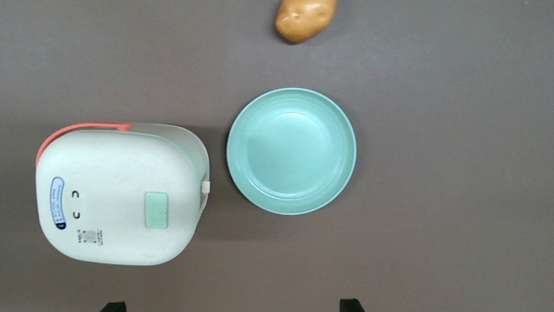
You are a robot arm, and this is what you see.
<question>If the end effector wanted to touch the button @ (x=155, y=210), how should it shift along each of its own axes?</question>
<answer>11.1 cm to the left, 2.3 cm down and 25.5 cm forward</answer>
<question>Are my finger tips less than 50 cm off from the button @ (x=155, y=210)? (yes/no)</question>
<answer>yes</answer>
